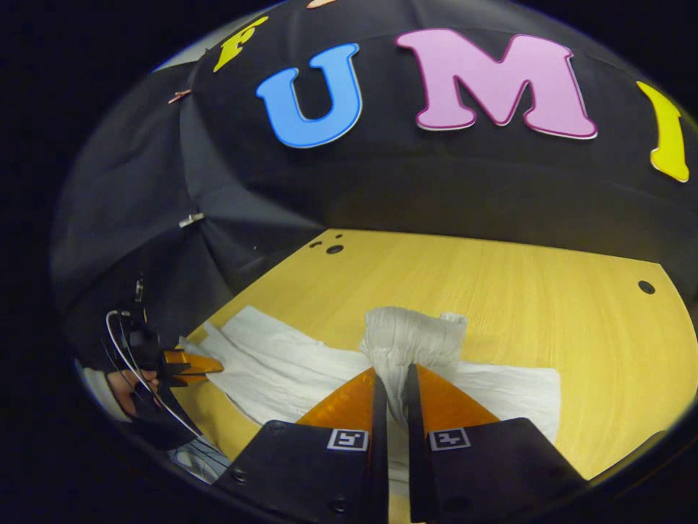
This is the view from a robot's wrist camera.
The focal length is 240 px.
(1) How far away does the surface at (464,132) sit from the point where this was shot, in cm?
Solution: 38.4 cm.
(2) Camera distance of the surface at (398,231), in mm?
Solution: 704 mm.
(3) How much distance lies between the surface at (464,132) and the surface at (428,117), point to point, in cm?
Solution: 9.0 cm.
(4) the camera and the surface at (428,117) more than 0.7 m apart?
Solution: No.
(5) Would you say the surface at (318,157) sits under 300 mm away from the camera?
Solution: No.
